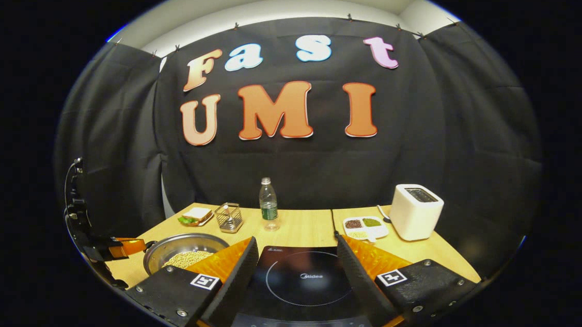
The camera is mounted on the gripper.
### The surface at (160, 132) — depth? (in millimeters) Roughly is fine.
838 millimetres.

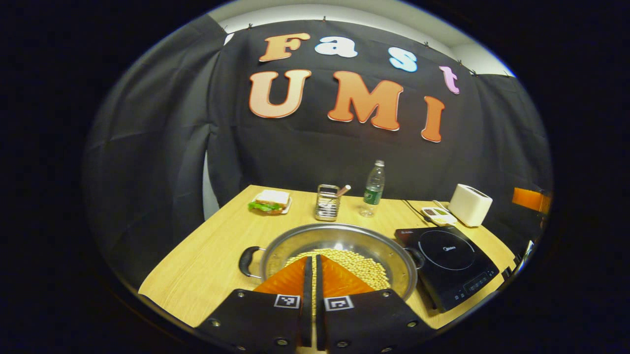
### The surface at (369, 132) — depth? (in millimeters) Roughly is fine.
691 millimetres.

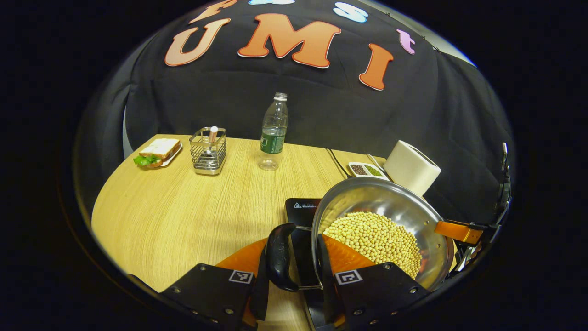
### The surface at (336, 127) — depth? (in millimeters) Roughly is fine.
614 millimetres.

